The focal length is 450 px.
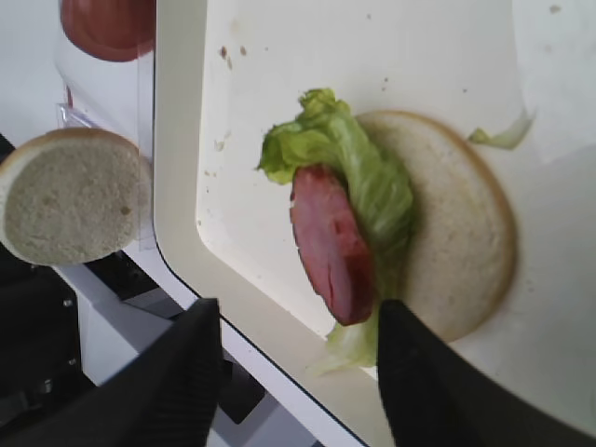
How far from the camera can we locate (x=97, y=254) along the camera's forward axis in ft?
0.989

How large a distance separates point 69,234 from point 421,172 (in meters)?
0.224

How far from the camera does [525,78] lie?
0.451ft

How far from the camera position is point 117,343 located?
16.02 inches

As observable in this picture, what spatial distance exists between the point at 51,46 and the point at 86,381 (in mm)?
315

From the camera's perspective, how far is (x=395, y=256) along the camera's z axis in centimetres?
15.9

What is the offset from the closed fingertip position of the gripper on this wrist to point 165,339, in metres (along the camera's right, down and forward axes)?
(-0.028, -0.006, -0.024)

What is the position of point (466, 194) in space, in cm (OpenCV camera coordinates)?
(5.3, -0.5, 14.7)

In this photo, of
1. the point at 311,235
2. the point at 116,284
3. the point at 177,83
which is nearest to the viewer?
the point at 311,235

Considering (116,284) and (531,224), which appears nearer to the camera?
(531,224)

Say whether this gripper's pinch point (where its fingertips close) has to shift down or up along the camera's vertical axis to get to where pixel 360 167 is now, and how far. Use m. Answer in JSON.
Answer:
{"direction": "up", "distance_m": 0.047}

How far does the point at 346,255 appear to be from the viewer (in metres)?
0.142

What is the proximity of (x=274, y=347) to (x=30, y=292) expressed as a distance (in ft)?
0.915

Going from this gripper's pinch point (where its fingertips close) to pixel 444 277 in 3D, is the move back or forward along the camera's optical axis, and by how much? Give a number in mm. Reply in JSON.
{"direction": "forward", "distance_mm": 38}

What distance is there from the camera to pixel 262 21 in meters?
0.208

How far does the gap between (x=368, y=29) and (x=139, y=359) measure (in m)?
0.139

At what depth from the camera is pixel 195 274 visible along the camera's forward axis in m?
0.270

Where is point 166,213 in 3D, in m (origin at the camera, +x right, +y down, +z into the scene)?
(-0.081, 0.003, 0.275)

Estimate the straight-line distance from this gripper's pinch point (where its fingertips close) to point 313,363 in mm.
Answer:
109

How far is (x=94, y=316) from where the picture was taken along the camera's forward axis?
398 millimetres

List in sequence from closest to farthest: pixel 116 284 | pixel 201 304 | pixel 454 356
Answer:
1. pixel 454 356
2. pixel 201 304
3. pixel 116 284

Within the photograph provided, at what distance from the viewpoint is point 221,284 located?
10.36 inches

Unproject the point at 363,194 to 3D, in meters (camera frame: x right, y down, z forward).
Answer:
(0.020, -0.005, 0.146)

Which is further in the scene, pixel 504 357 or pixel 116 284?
pixel 116 284

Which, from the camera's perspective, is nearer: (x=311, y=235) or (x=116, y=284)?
(x=311, y=235)

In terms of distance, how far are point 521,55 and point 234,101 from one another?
140mm
